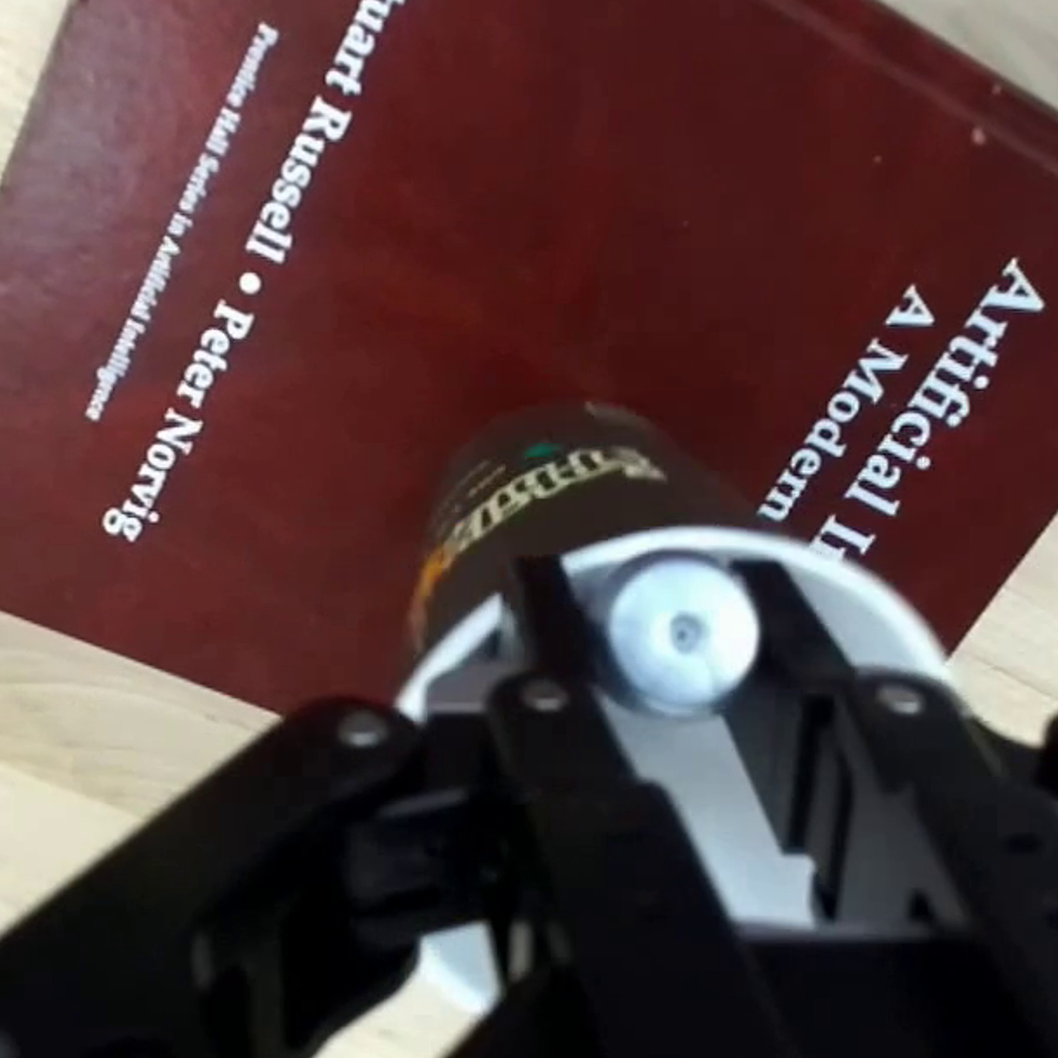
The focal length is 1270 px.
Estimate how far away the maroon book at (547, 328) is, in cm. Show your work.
Actual span: about 23.9 cm
Edge pixels: (25, 128), (1049, 521)
Apparent span = sqrt((1049 - 25)^2 + (521 - 128)^2) = 1097 px
Depth = focal length * actual span / apparent span = 1270 * 23.9 / 1097 = 27.7 cm
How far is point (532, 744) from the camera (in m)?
0.118
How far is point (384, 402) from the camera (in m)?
0.271
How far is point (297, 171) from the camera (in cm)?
25.1
